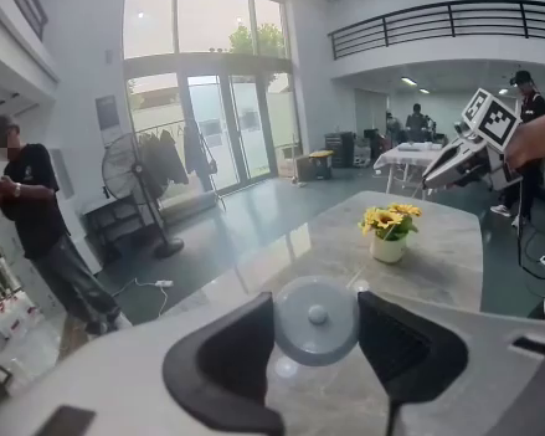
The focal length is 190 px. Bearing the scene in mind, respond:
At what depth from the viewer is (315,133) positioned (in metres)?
4.507

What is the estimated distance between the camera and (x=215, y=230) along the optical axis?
8.797 feet

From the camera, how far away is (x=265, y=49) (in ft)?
10.946

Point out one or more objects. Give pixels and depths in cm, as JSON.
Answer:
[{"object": "case", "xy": [315, 319], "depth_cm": 8.4}]

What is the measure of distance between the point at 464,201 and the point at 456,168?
3.088 m

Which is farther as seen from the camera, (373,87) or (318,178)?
(373,87)

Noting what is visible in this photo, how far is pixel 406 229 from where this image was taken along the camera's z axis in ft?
1.495

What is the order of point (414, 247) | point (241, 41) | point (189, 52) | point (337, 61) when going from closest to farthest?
point (414, 247) < point (189, 52) < point (241, 41) < point (337, 61)

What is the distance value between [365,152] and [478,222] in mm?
4978

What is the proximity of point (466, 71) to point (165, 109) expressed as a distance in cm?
643.3

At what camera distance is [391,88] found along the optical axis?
16.724 feet

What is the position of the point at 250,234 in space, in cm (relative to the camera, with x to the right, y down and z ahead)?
(-28.7, 20.6, 243.1)

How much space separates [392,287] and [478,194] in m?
3.522

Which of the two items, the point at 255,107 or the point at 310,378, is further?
the point at 255,107

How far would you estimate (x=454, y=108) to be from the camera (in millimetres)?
3970

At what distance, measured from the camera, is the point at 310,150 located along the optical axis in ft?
15.006

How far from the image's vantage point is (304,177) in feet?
12.694

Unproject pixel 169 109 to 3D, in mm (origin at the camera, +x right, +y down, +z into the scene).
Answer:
(-1834, -1777, 2828)
